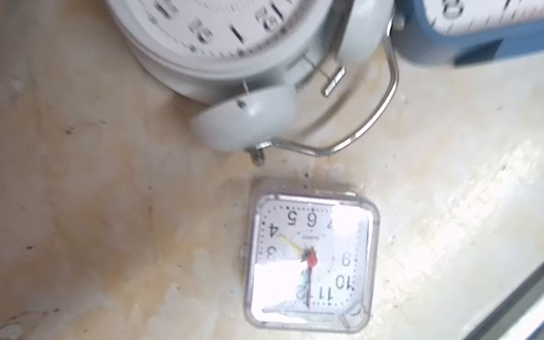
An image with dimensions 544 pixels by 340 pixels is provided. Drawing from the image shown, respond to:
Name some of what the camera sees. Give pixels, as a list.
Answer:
- small clear square clock (309,263)

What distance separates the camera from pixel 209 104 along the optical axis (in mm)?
227

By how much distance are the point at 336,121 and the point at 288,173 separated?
3.6cm

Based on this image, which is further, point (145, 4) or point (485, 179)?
point (485, 179)

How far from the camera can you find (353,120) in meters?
0.229

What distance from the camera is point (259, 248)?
0.708ft

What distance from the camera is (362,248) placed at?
0.217 meters

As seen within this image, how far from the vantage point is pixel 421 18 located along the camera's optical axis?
19.0 cm

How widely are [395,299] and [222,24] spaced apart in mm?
153

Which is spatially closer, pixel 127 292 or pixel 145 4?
pixel 145 4

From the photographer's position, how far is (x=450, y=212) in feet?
0.756

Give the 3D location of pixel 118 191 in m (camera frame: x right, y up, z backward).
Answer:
(-0.078, -0.009, -0.233)

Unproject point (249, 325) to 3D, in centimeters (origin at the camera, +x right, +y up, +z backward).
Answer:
(-1.1, -7.3, -23.5)

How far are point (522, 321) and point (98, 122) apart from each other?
23.7 cm

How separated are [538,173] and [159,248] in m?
0.198

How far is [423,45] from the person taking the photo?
0.652 ft

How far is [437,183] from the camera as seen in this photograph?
0.754ft
